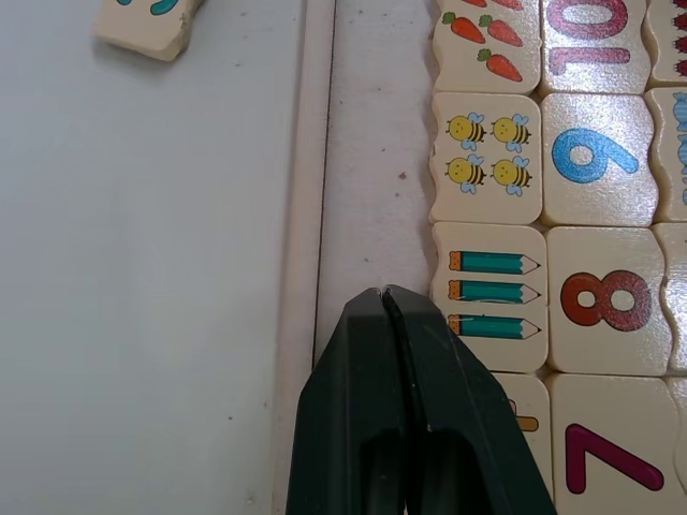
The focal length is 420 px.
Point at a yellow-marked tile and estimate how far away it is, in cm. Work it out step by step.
Pixel: (609, 326)
Edges: (607, 228), (611, 373)
Apparent size = sqrt((611 - 607)**2 + (373 - 228)**2) = 145 px
Physical size ~ 3.4 cm
Distance from the camera = focal length * physical size / apparent size = 420 * 3.4 / 145 = 9.8 cm
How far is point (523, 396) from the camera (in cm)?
9.7
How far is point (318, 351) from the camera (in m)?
0.104
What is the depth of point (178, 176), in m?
0.115
